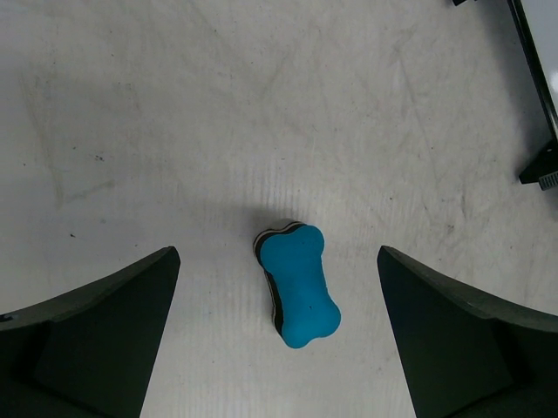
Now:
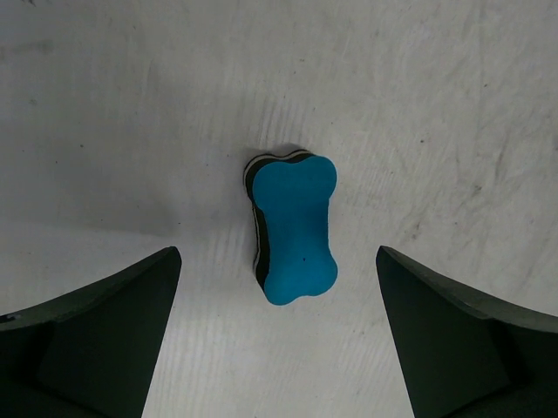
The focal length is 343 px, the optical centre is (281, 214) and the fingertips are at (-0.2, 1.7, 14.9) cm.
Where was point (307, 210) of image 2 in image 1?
[305, 268]
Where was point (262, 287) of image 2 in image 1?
[281, 335]
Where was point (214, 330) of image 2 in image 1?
[248, 379]
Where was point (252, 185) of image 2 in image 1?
[260, 254]
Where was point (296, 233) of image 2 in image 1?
[300, 287]
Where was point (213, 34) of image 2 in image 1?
[218, 154]
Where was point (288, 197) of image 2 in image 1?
[288, 259]
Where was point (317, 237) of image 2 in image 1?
[318, 287]
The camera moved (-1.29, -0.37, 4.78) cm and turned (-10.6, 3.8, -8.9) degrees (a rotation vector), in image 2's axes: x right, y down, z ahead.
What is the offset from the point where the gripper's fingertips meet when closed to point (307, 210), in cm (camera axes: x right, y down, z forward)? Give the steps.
In image 1: (305, 268)
Lens distortion: small
Corrected for the turn = (305, 268) rotated by (10.6, -3.8, 8.9) degrees = (278, 206)
Disparity in x = 278 - 307 = -29 px
Pixels from centre = 278 - 281 = -3 px
Depth = (focal length * move right - pixels from centre * move ahead) / disparity = (343 * (-1.29) - (-3) * 4.78) / (-29) = (-442.47 - (-14.34)) / (-29) = -428.13 / (-29) = 14.8 cm
Right of the camera = (x - centre x) * depth / focal length = (307 - 281) * 14.8 / 343 = 1.1 cm
Down from the camera = (y - centre y) * depth / focal length = (210 - 214) * 14.8 / 343 = -0.2 cm
Offset = (right, down, depth) - fingertips = (1.1, -0.2, 14.8) - (-0.2, 1.7, 14.9) = (1.3, -1.9, -0.1) cm
Between the fingers? maybe
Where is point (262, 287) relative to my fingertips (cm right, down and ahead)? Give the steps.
In image 1: (281, 335)
Lens distortion: small
Corrected for the turn = (281, 335) rotated by (10.6, -3.8, 8.9) degrees = (246, 265)
Disparity in y = 265 - 287 = -22 px
Pixels from centre = 265 - 214 = 51 px
Depth = (focal length * move down - pixels from centre * move ahead) / disparity = (343 * (-0.37) - 51 * 4.78) / (-22) = (-126.91 - 243.78) / (-22) = -370.69 / (-22) = 16.8 cm
Right of the camera = (x - centre x) * depth / focal length = (262 - 281) * 16.8 / 343 = -0.9 cm
Down from the camera = (y - centre y) * depth / focal length = (287 - 214) * 16.8 / 343 = 3.6 cm
Offset = (right, down, depth) - fingertips = (-0.9, 3.6, 16.8) - (-0.2, 1.7, 14.9) = (-0.7, 1.9, 1.9) cm
Between the fingers? no
